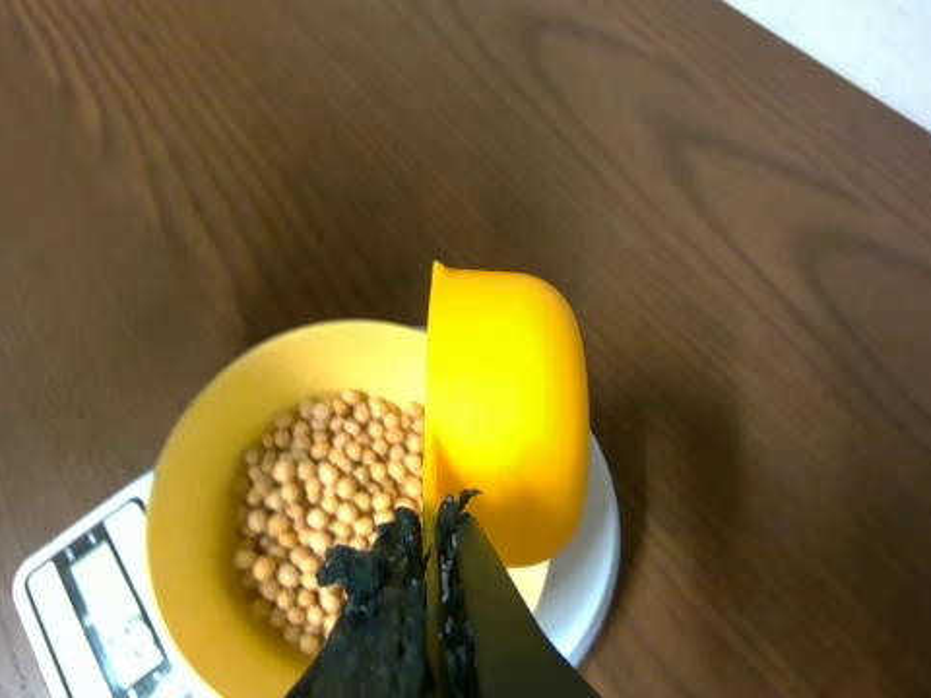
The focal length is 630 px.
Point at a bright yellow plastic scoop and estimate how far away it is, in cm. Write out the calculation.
Location: (505, 351)
Edges: (427, 414), (586, 418)
Size in the image = sqrt((586 - 427)**2 + (418 - 414)**2) = 159 px
Real size ~ 2.9 cm
Depth = focal length * real size / size in the image = 630 * 2.9 / 159 = 11.5 cm
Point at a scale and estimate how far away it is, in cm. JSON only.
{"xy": [82, 594], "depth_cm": 24.0}
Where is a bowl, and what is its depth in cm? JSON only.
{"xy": [328, 357], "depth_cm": 21.8}
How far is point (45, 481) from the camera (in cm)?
27.8
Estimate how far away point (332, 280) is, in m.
0.31
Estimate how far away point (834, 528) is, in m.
0.25
